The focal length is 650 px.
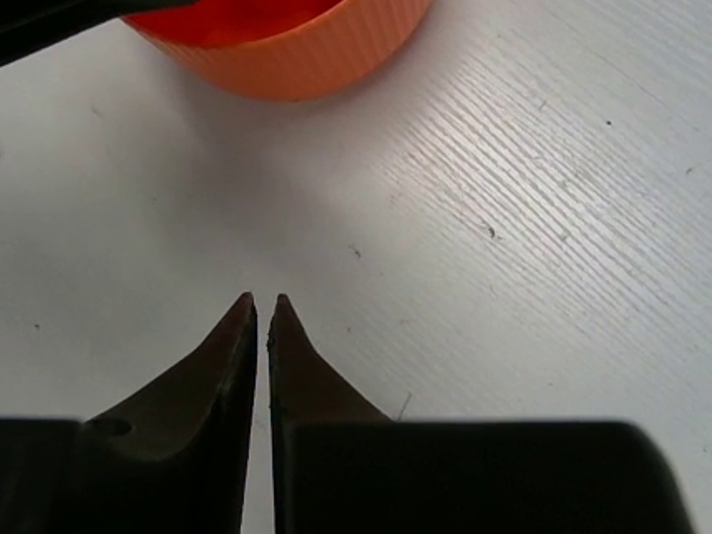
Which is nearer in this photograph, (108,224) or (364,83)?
(364,83)

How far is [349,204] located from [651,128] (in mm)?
135

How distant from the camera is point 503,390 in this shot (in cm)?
29.4

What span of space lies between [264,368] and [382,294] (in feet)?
0.676

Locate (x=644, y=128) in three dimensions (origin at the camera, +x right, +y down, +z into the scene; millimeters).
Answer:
(124, -60, 290)

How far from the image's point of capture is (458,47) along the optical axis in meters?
0.306

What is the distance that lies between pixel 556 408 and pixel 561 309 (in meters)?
0.043

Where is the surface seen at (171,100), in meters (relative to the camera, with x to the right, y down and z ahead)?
(-0.097, -0.088, 0.330)

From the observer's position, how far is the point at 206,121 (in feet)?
1.069

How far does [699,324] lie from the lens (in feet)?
0.926

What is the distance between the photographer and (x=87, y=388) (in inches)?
12.95

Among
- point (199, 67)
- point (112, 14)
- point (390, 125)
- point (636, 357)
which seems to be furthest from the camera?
point (390, 125)

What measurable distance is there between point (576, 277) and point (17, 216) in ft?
0.948

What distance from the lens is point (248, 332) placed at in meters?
0.122

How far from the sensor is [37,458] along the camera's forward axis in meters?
0.032

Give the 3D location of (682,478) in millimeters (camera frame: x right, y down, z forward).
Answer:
(132, 86, 280)

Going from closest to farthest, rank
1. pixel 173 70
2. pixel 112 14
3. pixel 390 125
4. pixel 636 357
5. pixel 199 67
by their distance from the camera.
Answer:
pixel 112 14 < pixel 199 67 < pixel 636 357 < pixel 390 125 < pixel 173 70

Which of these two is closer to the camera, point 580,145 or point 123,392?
point 580,145

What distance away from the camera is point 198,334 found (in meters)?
0.320

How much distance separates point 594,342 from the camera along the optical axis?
0.288 meters

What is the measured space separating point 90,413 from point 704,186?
307mm

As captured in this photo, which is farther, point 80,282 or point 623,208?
point 80,282

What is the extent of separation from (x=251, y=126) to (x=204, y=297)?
0.292ft
